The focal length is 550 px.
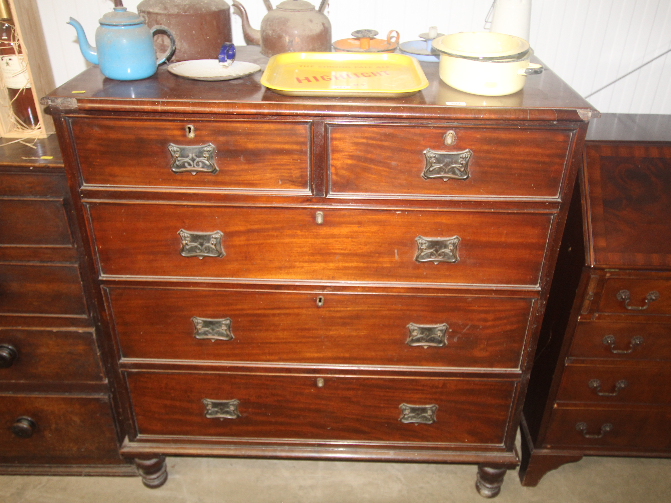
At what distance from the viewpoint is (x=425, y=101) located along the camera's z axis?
1280 millimetres

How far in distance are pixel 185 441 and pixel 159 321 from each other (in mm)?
464

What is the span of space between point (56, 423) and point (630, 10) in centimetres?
231

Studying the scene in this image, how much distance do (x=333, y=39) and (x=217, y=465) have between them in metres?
1.54

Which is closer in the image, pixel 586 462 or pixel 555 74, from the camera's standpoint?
pixel 555 74

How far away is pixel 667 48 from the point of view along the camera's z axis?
1847 mm

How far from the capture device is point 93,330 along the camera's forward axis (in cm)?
162

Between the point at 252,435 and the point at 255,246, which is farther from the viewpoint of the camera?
the point at 252,435

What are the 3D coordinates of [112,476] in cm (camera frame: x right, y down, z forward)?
(-77, 78, 190)

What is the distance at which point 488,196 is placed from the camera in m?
1.34

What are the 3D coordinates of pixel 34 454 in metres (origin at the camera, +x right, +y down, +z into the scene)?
(-1.01, 0.68, 1.84)

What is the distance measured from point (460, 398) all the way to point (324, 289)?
0.56 metres

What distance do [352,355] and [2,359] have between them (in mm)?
1032

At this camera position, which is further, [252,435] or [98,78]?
[252,435]

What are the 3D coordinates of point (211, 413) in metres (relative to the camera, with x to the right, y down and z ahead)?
(-0.38, 0.50, 1.69)

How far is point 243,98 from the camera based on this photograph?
50.0 inches

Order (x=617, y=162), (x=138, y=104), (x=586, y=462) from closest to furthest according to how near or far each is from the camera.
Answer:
1. (x=138, y=104)
2. (x=617, y=162)
3. (x=586, y=462)

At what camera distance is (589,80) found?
1.91m

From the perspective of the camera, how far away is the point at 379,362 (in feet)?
5.25

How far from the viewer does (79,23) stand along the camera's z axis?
4.67 ft

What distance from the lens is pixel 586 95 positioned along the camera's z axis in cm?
194

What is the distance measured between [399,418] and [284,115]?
0.99m

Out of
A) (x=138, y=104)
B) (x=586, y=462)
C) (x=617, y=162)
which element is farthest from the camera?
(x=586, y=462)
